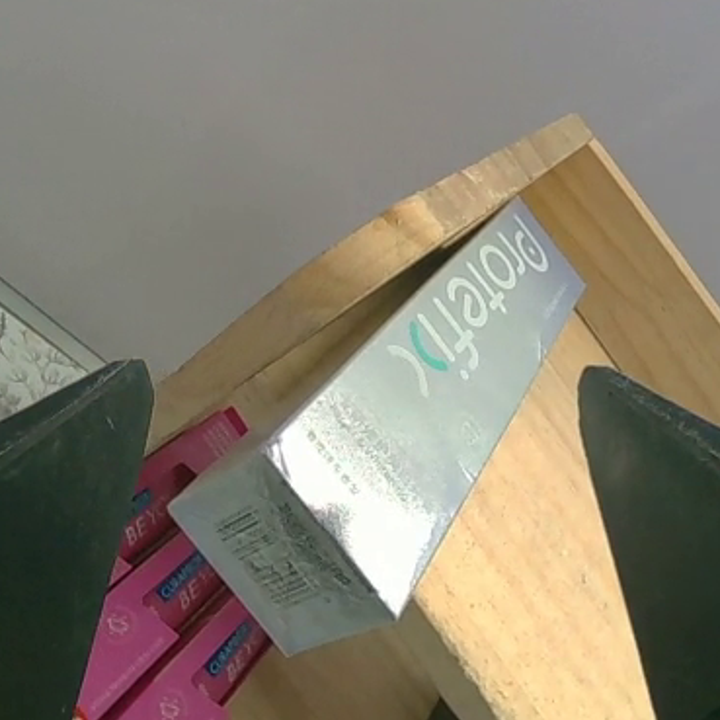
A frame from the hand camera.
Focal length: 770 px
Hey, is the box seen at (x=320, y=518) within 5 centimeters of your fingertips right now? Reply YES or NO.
YES.
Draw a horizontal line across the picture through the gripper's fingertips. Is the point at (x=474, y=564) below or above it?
Below.
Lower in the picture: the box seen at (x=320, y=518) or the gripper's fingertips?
The box seen at (x=320, y=518).
